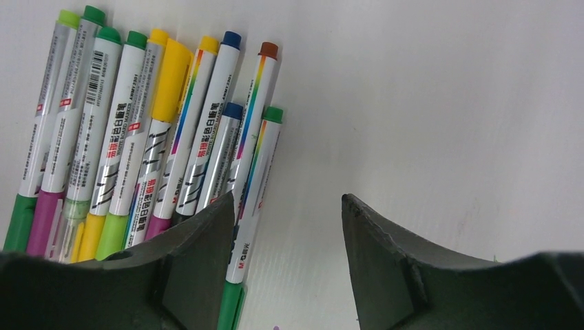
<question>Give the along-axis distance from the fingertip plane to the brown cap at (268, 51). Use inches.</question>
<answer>2.4</answer>
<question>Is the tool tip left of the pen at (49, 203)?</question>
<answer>no</answer>
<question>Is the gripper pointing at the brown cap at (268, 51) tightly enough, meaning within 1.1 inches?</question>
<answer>no</answer>
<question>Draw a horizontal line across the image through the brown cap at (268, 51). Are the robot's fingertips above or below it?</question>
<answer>below</answer>
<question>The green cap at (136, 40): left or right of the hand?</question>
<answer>left</answer>
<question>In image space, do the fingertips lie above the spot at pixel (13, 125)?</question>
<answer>no</answer>
